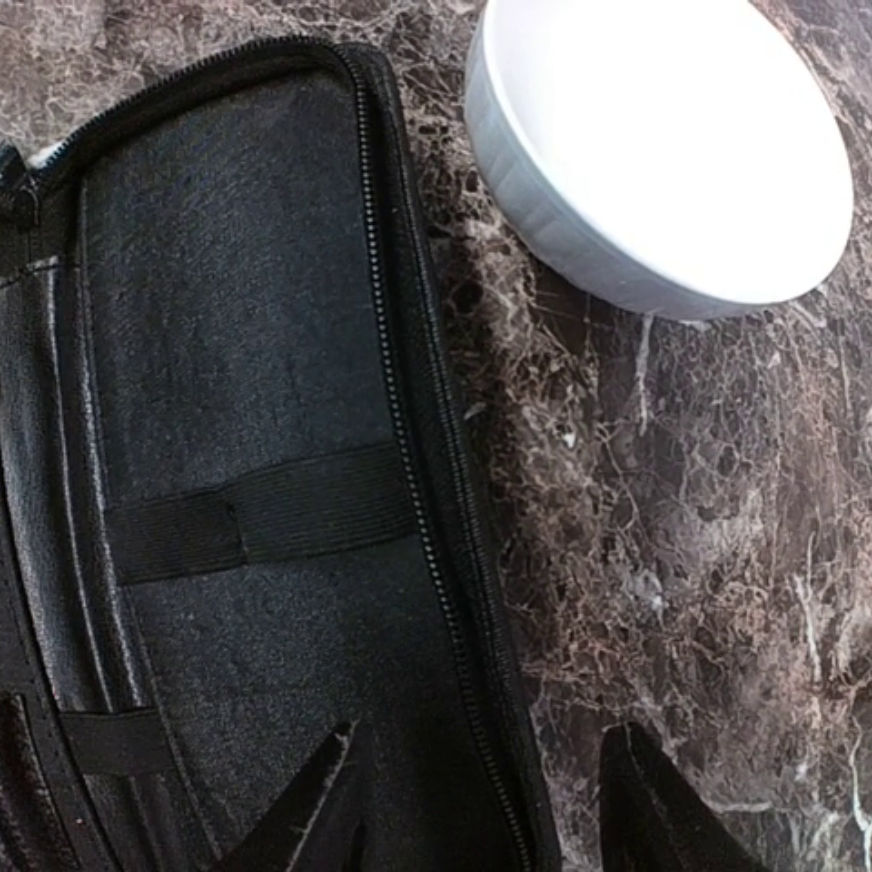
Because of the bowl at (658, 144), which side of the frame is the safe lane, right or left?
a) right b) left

b) left

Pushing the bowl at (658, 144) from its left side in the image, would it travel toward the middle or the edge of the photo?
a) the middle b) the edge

b) the edge

